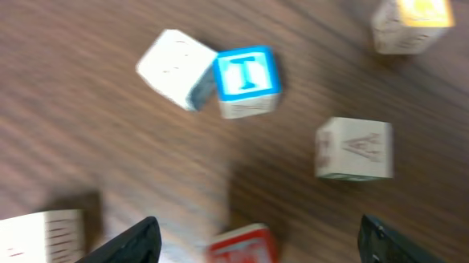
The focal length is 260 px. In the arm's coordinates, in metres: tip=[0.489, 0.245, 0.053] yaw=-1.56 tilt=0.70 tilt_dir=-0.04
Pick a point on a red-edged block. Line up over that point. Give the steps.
Red-edged block: at (242, 252)
Spot straight below the gripper: (251, 233)
Error right in the picture ≈ -0.005 m
Error up in the picture ≈ -0.009 m
Picture right, in the arm's axes = (cos(yaw), sin(yaw)) = (cos(-1.56), sin(-1.56)) = (0.011, -1.000)
Picture up, in the arm's axes = (-sin(yaw), cos(yaw)) = (1.000, 0.011)
Move = error right × picture right + error up × picture up = -0.005 × (0.011, -1.000) + (-0.009) × (1.000, 0.011) = (-0.009, 0.005) m
Goal = tip + move = (0.489, 0.245) + (-0.009, 0.005) = (0.480, 0.250) m
Distance to move = √((-0.009)² + 0.005²) = 0.010 m
Already lined up (within 0.02 m)? 0.010 < 0.02, so yes
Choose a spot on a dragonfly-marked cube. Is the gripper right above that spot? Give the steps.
Dragonfly-marked cube: at (245, 66)
Spot straight below the gripper: (251, 233)
Error right in the picture ≈ -0.005 m
Error up in the picture ≈ 0.086 m
Picture right, in the arm's axes = (cos(yaw), sin(yaw)) = (cos(-1.56), sin(-1.56)) = (0.011, -1.000)
Picture up, in the arm's axes = (-sin(yaw), cos(yaw)) = (1.000, 0.011)
Move = error right × picture right + error up × picture up = -0.005 × (0.011, -1.000) + 0.086 × (1.000, 0.011) = (0.086, 0.006) m
Goal = tip + move = (0.489, 0.245) + (0.086, 0.006) = (0.575, 0.251) m
Distance to move = √(0.086² + 0.006²) = 0.086 m
Lined up (within 0.02 m)? 0.086 ≥ 0.02, so no
